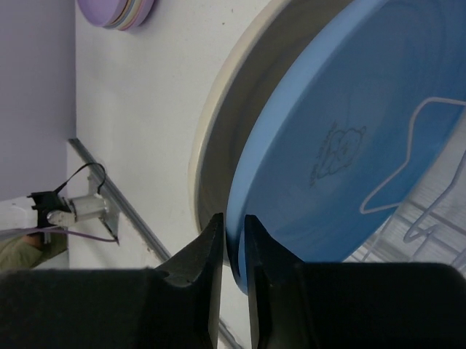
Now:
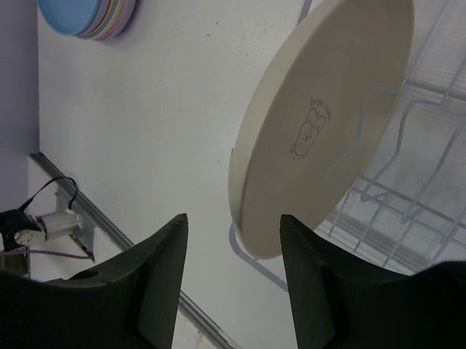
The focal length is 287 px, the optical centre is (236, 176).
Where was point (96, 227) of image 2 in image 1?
[120, 213]
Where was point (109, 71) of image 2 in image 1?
[133, 61]
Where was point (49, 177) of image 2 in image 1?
[83, 162]
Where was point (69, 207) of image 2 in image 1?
[98, 192]
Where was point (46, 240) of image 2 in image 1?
[76, 221]
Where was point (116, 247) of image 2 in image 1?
[138, 233]
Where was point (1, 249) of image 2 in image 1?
[34, 225]
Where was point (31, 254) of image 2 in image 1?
[70, 232]
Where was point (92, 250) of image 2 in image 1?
[117, 234]
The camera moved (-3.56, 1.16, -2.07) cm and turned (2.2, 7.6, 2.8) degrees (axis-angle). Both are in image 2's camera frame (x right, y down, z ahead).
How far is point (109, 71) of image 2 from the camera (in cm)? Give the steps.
Match in image 1: (133, 61)
Lens distortion: small
Corrected for the turn = (133, 61) rotated by (-2.2, -7.6, -2.8) degrees = (84, 73)
Disparity in x = 84 - 109 = -25 px
Pixels from centre = 84 - 236 = -152 px
Depth = (focal length * move right - pixels from centre * move ahead) / disparity = (287 * (-3.56) - (-152) * (-2.07)) / (-25) = (-1021.72 - 314.64) / (-25) = -1336.36 / (-25) = 53.5 cm
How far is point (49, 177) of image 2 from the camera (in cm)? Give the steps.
Match in image 1: (83, 162)
Lens distortion: small
Corrected for the turn = (83, 162) rotated by (-2.2, -7.6, -2.8) degrees = (30, 181)
Disparity in x = 30 - 49 = -19 px
Pixels from centre = 30 - 236 = -206 px
Depth = (focal length * move right - pixels from centre * move ahead) / disparity = (287 * (-3.56) - (-206) * (-2.07)) / (-19) = (-1021.72 - 426.42) / (-19) = -1448.14 / (-19) = 76.2 cm
